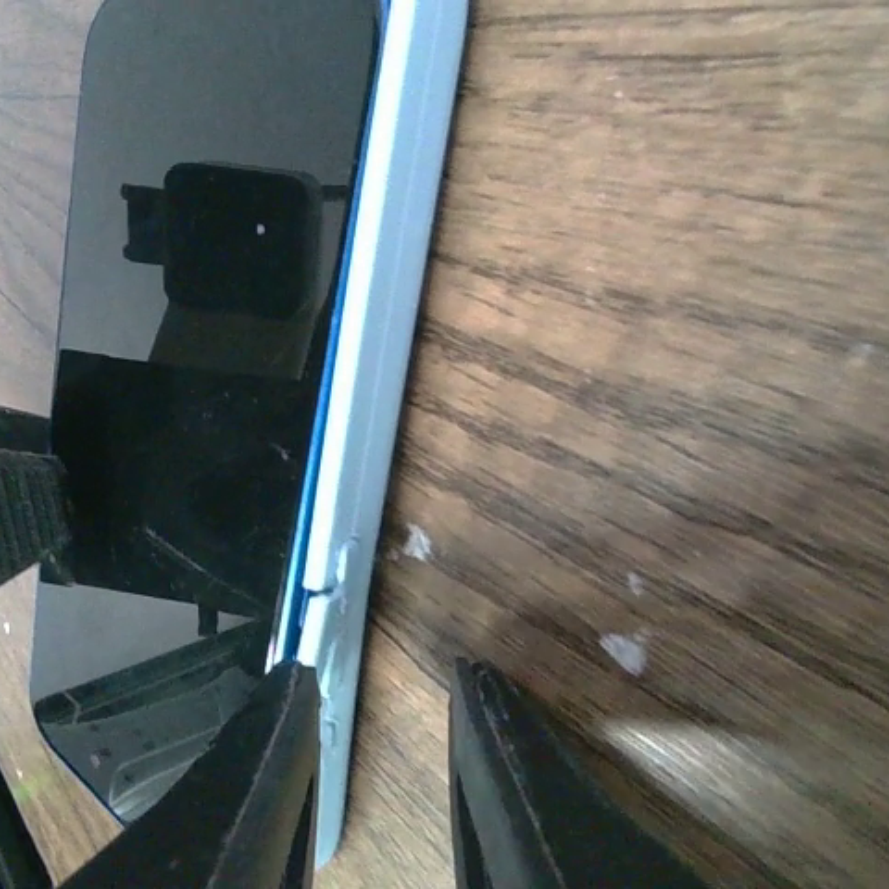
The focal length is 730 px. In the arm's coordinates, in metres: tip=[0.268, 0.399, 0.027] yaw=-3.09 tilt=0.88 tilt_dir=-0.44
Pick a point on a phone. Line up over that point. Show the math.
Phone: at (262, 137)
Where the gripper would land: (440, 683)
Offset right in the image: about -0.020 m
Offset up in the image: about 0.077 m
Image right, in the arm's axes = (cos(yaw), sin(yaw)) = (cos(-3.09), sin(-3.09)) = (-0.999, -0.052)
Image up, in the arm's axes = (-sin(yaw), cos(yaw)) = (0.052, -0.999)
Move = offset right * image right + offset up * image up = -0.020 * (-0.999, -0.052) + 0.077 * (0.052, -0.999) = (0.024, -0.076) m
Target = tip + move = (0.268, 0.399) + (0.024, -0.076) = (0.292, 0.323) m
Length of the move = sqrt(0.024^2 + (-0.076)^2) = 0.080 m
Lined up to begin with (within 0.02 m)? 0.080 >= 0.02, so no
